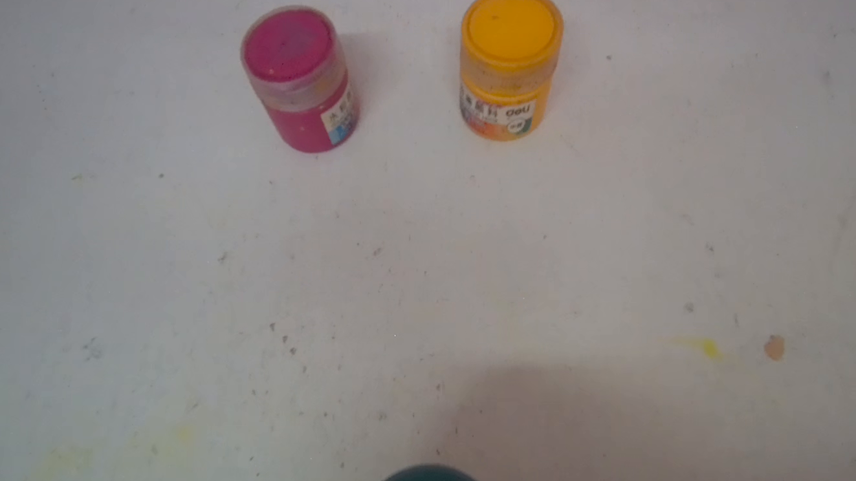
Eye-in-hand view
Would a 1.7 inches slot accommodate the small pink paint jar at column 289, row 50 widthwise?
yep
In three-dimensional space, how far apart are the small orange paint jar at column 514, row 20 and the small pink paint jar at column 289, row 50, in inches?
approx. 2.9 inches
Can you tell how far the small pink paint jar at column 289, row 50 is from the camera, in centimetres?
approx. 14.1 centimetres
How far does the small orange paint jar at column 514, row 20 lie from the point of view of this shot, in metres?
approx. 0.138 metres
